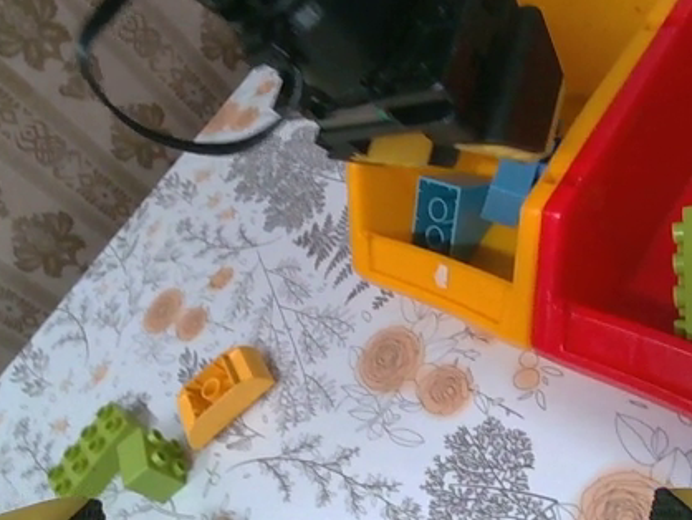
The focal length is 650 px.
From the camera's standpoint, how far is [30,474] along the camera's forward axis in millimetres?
469

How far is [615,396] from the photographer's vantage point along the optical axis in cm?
27.6

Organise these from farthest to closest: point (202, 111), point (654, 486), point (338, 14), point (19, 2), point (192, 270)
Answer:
point (202, 111) → point (19, 2) → point (192, 270) → point (654, 486) → point (338, 14)

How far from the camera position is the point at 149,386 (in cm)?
45.3

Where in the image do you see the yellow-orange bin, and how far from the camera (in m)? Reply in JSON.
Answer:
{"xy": [449, 288], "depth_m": 0.312}

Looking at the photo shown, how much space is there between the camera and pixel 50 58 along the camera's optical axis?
595 mm

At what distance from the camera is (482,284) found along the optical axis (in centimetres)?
29.4

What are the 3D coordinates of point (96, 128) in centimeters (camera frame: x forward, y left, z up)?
(63.9, 24.1, 12.8)

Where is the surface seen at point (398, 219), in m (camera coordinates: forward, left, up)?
(0.364, -0.030, 0.023)

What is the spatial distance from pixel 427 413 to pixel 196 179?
0.349 metres

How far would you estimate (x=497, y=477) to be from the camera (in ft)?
0.931

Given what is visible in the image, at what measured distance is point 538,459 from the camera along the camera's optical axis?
10.95 inches

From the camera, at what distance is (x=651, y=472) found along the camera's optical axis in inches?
9.87

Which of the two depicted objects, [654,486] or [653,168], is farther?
[653,168]

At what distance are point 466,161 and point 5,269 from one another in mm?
478

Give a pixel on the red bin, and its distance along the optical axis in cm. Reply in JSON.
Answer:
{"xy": [664, 378], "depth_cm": 23.3}

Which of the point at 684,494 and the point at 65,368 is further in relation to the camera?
the point at 65,368

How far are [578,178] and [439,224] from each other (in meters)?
0.114

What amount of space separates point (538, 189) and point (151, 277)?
36.3cm
